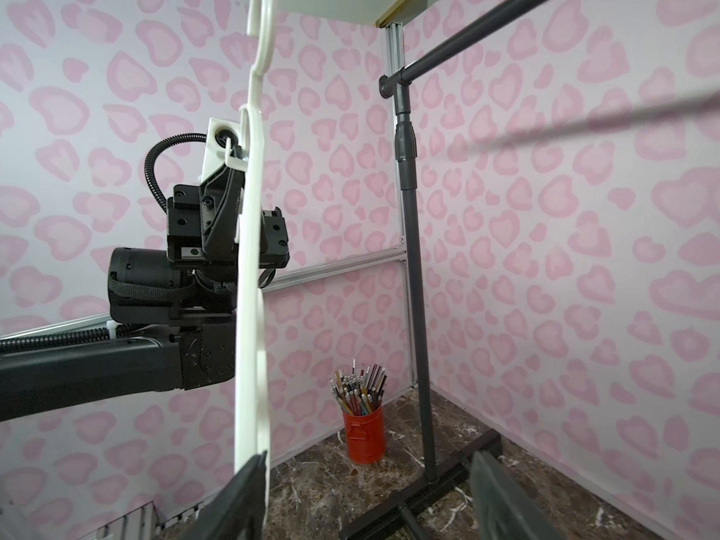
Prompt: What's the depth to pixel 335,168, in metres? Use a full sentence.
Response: The distance from the camera to pixel 335,168 is 0.777 metres.

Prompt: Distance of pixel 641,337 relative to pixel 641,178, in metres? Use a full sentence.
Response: The estimated distance from pixel 641,337 to pixel 641,178 is 0.238 metres.

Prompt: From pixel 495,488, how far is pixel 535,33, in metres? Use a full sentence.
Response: Going straight from pixel 495,488 to pixel 535,33 covers 0.706 metres.

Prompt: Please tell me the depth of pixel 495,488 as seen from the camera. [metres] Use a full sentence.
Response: From the viewpoint of this photo, pixel 495,488 is 0.075 metres away.

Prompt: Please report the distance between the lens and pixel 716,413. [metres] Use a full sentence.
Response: The distance from the camera to pixel 716,413 comes out to 0.419 metres.

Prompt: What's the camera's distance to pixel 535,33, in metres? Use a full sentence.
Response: Pixel 535,33 sits 0.539 metres from the camera.

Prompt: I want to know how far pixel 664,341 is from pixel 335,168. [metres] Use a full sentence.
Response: The distance of pixel 664,341 from pixel 335,168 is about 0.716 metres.

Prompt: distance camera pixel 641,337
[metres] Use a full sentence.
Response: From the viewpoint of this photo, pixel 641,337 is 0.481 metres away.

